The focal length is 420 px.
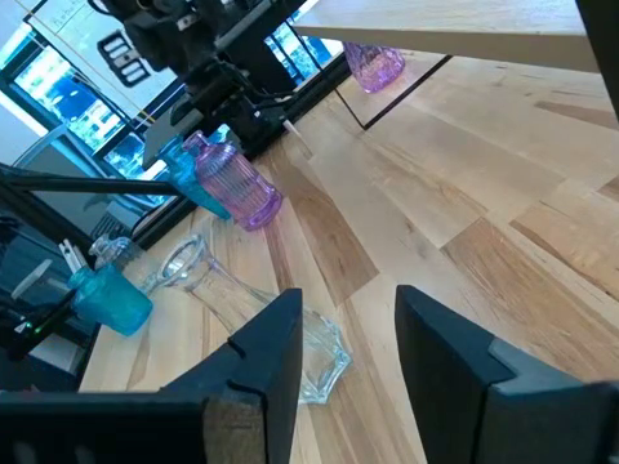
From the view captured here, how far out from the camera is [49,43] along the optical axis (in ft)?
9.174

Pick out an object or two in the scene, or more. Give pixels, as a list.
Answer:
- clear vase [227, 295]

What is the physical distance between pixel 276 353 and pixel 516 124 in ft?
1.103

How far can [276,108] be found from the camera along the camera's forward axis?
0.734 m

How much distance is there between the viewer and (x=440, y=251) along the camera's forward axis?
0.969 feet

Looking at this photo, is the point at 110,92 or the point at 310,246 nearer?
the point at 310,246

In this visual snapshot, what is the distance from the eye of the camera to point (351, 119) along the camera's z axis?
56.5 cm

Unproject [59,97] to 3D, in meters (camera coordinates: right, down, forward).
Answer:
(-1.825, -0.986, 3.036)

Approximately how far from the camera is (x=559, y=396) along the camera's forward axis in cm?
4.6

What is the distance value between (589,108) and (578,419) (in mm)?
326

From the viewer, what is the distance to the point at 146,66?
486mm

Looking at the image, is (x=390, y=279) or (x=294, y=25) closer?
(x=390, y=279)

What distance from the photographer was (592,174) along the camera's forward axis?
0.842 ft

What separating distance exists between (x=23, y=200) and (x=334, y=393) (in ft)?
2.107

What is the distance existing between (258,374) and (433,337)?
0.034 meters

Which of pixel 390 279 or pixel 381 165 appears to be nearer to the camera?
pixel 390 279

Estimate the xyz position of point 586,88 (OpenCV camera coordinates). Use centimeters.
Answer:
(20.9, -10.9, 31.3)

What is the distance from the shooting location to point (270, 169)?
0.632 metres
